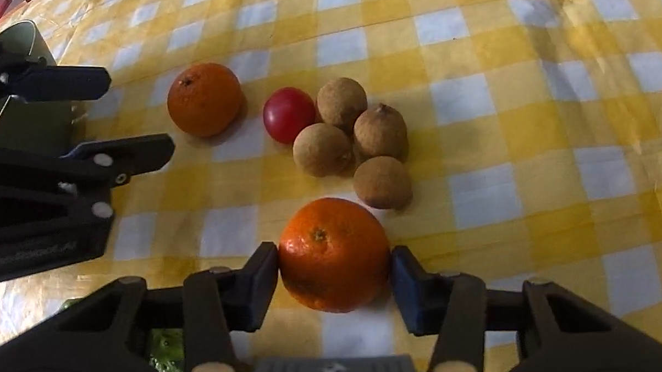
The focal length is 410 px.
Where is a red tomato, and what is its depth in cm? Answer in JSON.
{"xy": [287, 110], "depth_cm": 20.9}
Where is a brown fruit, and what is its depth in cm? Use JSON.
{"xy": [321, 150], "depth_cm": 19.1}
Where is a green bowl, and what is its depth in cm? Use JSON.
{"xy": [40, 127], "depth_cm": 22.7}
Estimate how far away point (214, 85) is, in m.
0.221
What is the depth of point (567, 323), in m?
0.074
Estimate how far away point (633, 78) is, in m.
0.186
